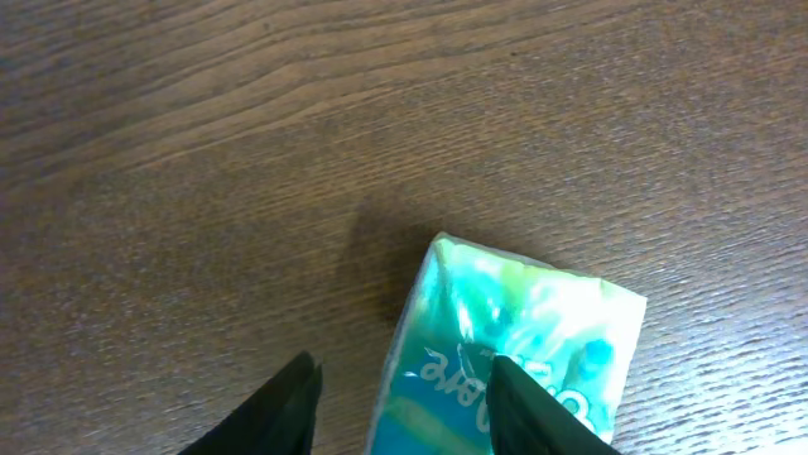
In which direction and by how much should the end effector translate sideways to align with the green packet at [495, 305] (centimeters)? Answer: 2.2 cm to the right
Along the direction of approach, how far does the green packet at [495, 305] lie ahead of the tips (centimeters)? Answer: roughly 0.6 cm
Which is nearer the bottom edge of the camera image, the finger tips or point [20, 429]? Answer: point [20, 429]
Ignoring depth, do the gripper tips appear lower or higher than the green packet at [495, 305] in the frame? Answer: lower
